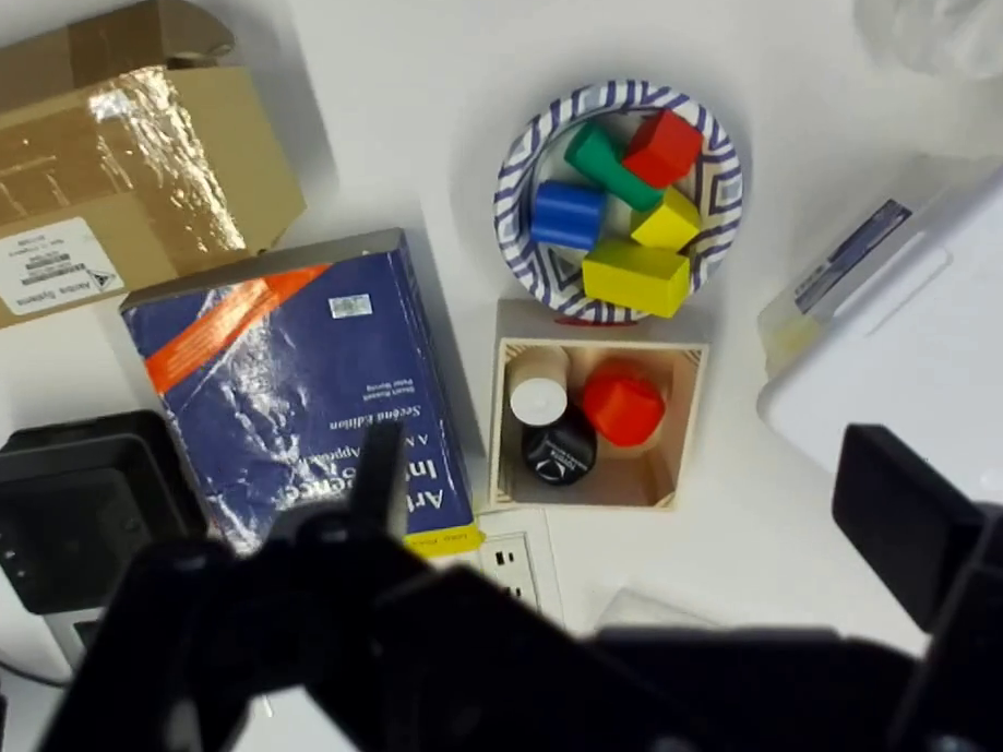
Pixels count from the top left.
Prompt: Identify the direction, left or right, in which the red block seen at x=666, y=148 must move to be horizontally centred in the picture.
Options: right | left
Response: left

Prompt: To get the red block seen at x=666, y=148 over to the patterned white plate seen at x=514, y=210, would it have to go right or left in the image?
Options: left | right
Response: left

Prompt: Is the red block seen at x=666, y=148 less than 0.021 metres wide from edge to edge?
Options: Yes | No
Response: No

